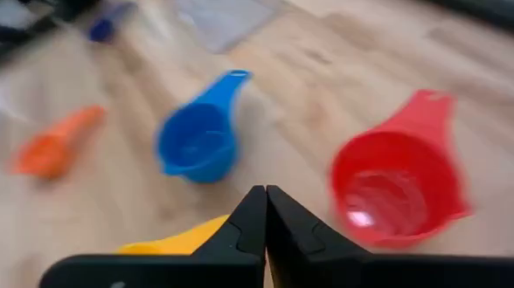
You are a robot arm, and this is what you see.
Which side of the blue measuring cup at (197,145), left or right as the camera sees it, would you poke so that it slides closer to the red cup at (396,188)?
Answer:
left
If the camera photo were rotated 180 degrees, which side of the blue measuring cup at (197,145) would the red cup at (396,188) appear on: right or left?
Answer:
left
